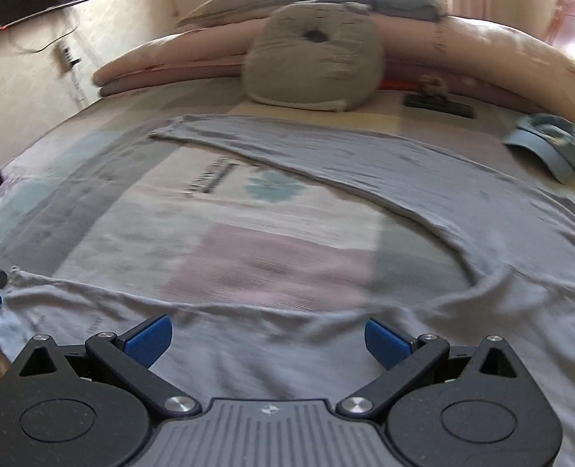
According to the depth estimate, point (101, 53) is 5 ft from the camera.
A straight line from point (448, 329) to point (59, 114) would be 7 ft long.
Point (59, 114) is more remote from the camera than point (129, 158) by 3 ft.
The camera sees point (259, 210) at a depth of 1 ft.
